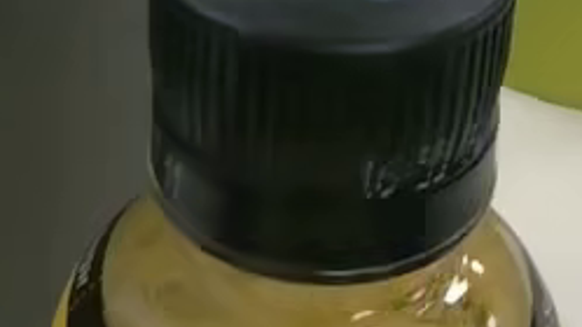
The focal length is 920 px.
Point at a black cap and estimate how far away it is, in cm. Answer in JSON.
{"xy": [340, 78], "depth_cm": 6.5}
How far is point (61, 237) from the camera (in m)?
0.19
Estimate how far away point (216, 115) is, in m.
0.07
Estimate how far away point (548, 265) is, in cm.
33.4
